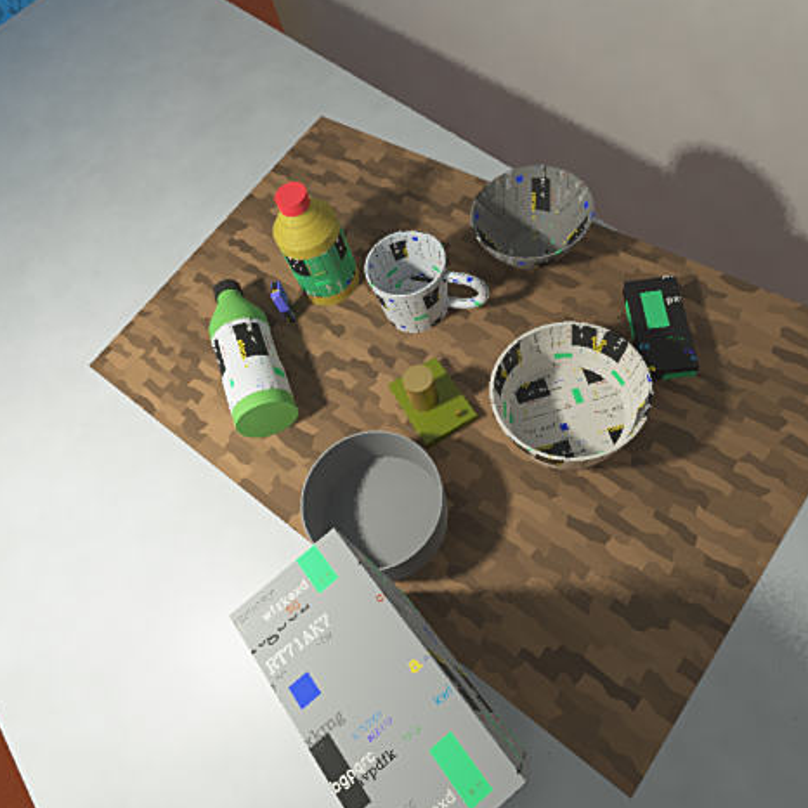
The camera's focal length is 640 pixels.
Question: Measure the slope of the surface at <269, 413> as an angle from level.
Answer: 90°.

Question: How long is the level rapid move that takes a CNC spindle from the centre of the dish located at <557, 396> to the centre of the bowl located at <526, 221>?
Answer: 0.19 metres.

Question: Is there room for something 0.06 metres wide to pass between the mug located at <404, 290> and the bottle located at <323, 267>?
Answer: No.

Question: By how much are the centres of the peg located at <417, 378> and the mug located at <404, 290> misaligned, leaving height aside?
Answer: 0.11 metres.

